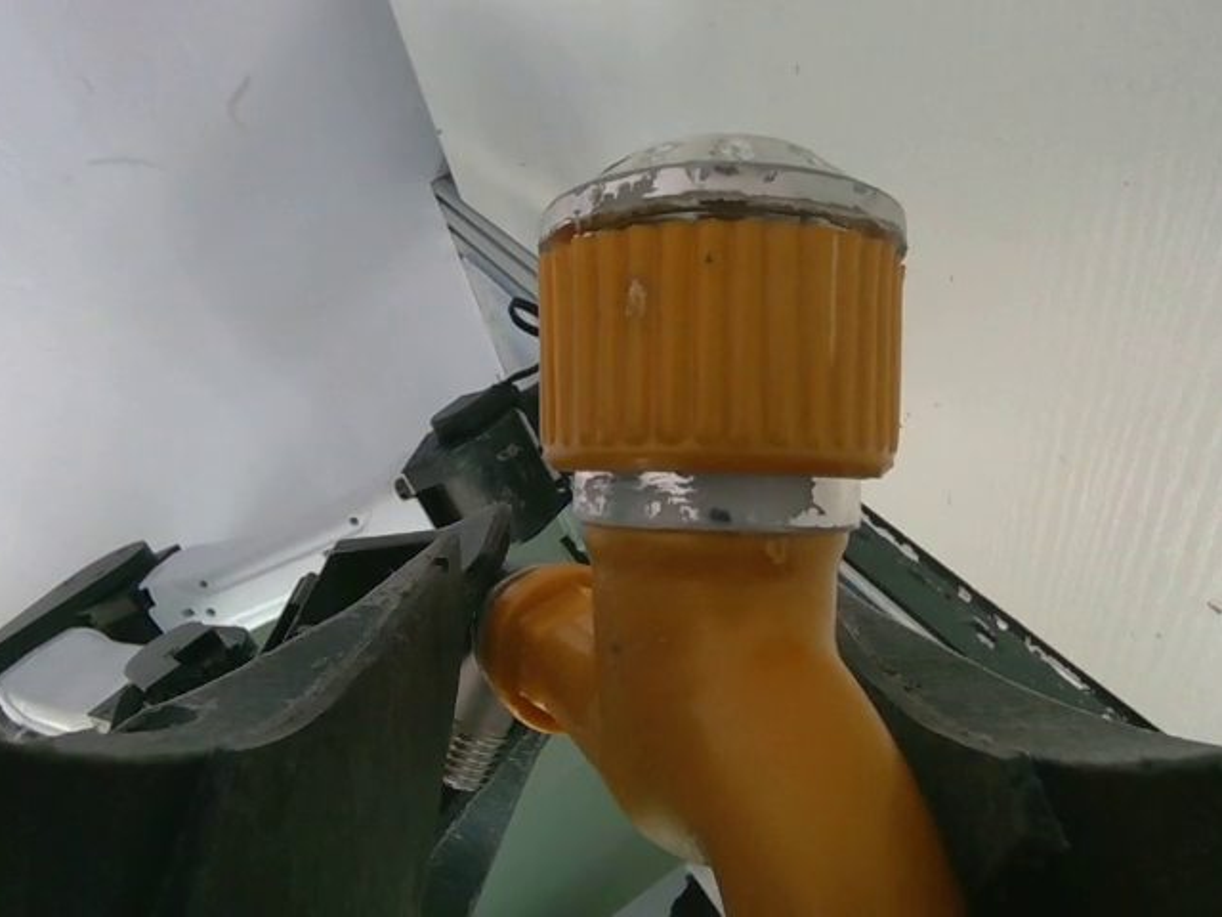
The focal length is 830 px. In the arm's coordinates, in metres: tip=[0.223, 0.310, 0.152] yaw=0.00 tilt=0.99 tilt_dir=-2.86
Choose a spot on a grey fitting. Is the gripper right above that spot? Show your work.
Grey fitting: at (653, 497)
Where the gripper would land: (1138, 211)
Gap right in the picture ~ 0.016 m, ignoring height (the point only appears left of the landing spot because of the viewpoint)
Gap up in the picture ~ 0.063 m, ignoring height (the point only appears below the landing spot because of the viewpoint)
Picture right, in the arm's axes = (cos(yaw), sin(yaw)) = (cos(0.00), sin(0.00)) = (1.000, 0.000)
Picture up, in the arm's axes = (-sin(yaw), cos(yaw)) = (0.000, 1.000)
Move = gap right * picture right + gap up * picture up = 0.016 * (1.000, 0.000) + 0.063 * (0.000, 1.000) = (0.016, 0.063) m
Target = tip + move = (0.223, 0.310) + (0.016, 0.063) = (0.239, 0.373) m
Distance to move = sqrt(0.016**2 + 0.063**2) = 0.065 m
Lined up (within 0.02 m)? 0.065 >= 0.02, so no
